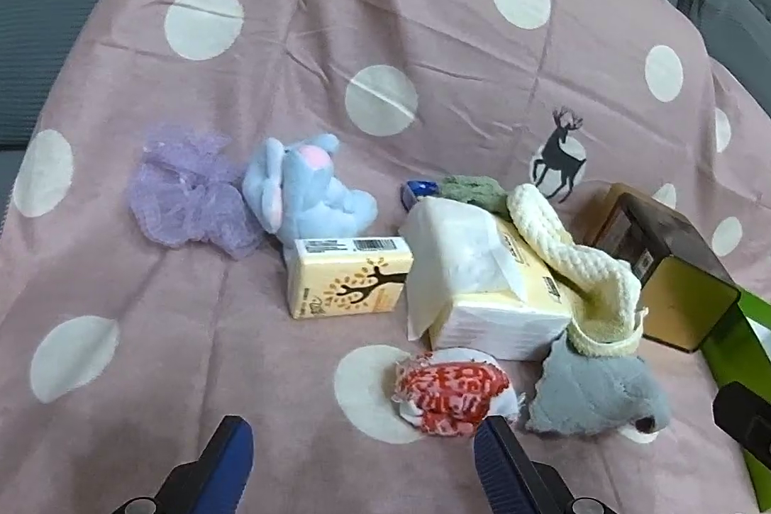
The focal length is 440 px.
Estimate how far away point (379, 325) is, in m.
0.299
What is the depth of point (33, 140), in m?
0.265
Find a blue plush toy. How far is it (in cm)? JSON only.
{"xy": [291, 188], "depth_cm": 28.0}
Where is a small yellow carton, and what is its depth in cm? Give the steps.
Pixel: (331, 274)
Edges: (288, 279), (407, 275)
Size in pixels = sqrt((407 - 288)^2 + (279 - 275)^2) = 119 px
Real size: about 7.7 cm
Depth = focal length * real size / size in pixels = 440 * 7.7 / 119 = 28.5 cm
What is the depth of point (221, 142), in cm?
34.5
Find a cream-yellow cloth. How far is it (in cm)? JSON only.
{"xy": [607, 325], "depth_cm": 26.8}
